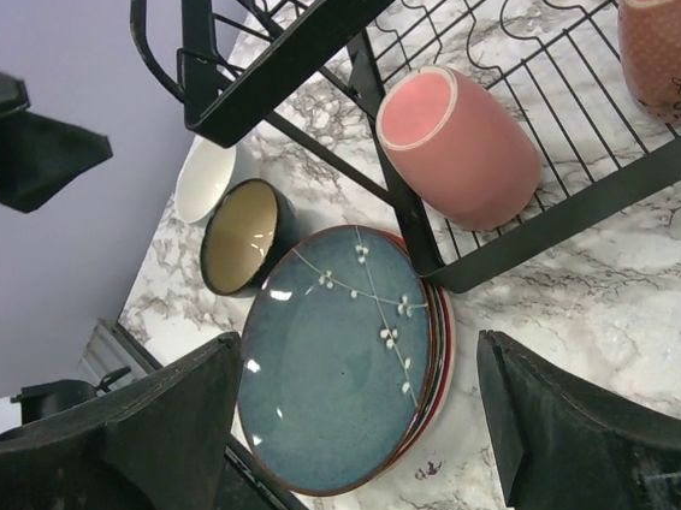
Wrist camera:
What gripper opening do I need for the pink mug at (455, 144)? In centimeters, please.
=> 7.3
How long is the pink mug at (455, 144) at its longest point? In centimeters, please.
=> 11.7
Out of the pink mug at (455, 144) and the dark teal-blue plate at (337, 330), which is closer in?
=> pink mug
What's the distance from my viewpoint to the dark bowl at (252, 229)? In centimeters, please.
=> 51.3
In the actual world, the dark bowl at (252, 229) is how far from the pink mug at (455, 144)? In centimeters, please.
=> 30.4
